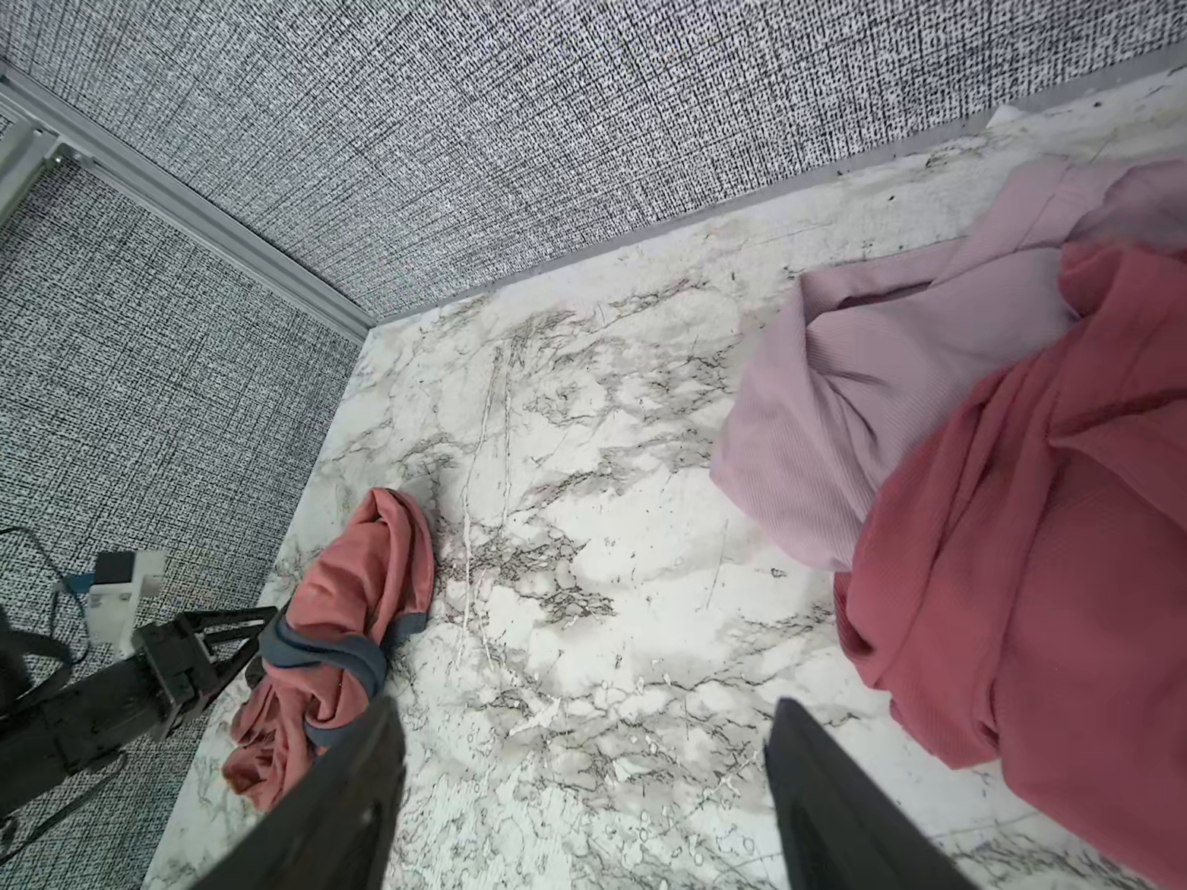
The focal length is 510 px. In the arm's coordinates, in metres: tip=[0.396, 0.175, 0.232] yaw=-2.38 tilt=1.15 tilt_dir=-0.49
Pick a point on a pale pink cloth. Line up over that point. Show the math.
Pale pink cloth: at (843, 396)
Going straight down, the gripper lands at: (846, 767)
Offset right in the image ≈ 0.052 m
Offset up in the image ≈ 0.148 m
Image right, in the arm's axes = (cos(yaw), sin(yaw)) = (cos(-2.38), sin(-2.38)) = (-0.724, -0.690)
Image up, in the arm's axes = (-sin(yaw), cos(yaw)) = (0.690, -0.724)
Move = offset right × image right + offset up × image up = 0.052 × (-0.724, -0.690) + 0.148 × (0.690, -0.724) = (0.064, -0.143) m
Target = tip + move = (0.396, 0.175) + (0.064, -0.143) = (0.460, 0.032) m
Length of the move = √(0.064² + (-0.143)²) = 0.157 m
Already lined up (within 0.02 m)? 0.157 ≥ 0.02, so no
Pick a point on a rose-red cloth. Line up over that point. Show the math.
Rose-red cloth: at (1104, 553)
Going straight down, the gripper lands at: (846, 767)
Offset right in the image ≈ 0.113 m
Offset up in the image ≈ 0.053 m
Image right, in the arm's axes = (cos(yaw), sin(yaw)) = (cos(-2.38), sin(-2.38)) = (-0.724, -0.690)
Image up, in the arm's axes = (-sin(yaw), cos(yaw)) = (0.690, -0.724)
Move = offset right × image right + offset up × image up = 0.113 × (-0.724, -0.690) + 0.053 × (0.690, -0.724) = (-0.045, -0.116) m
Target = tip + move = (0.396, 0.175) + (-0.045, -0.116) = (0.351, 0.059) m
Length of the move = √((-0.045)² + (-0.116)²) = 0.124 m
Already lined up (within 0.02 m)? 0.124 ≥ 0.02, so no
